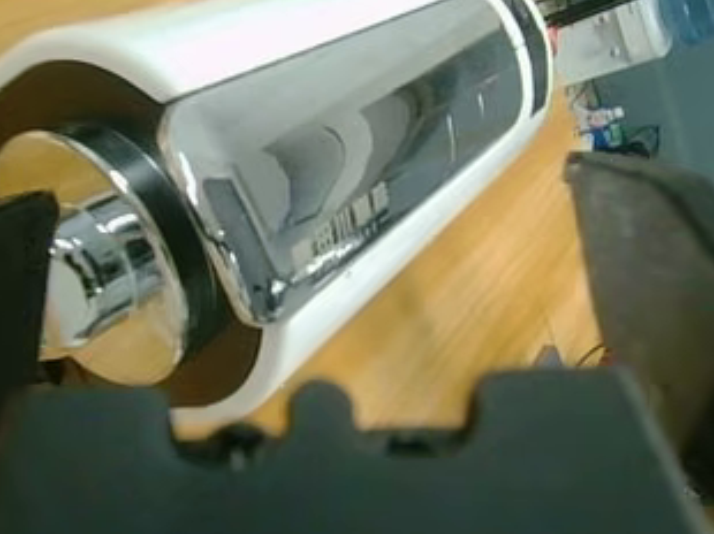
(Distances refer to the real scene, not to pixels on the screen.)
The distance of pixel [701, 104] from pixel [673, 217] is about 123.1 inches.
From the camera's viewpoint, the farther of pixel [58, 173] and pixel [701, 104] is pixel [701, 104].
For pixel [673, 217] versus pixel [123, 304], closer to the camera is pixel [673, 217].
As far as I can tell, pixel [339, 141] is 6.4 inches from the camera.
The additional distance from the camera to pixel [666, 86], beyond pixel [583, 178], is 108.4 inches.
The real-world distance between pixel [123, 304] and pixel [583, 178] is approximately 3.7 inches.
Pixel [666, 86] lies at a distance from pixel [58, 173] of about 122.4 inches.
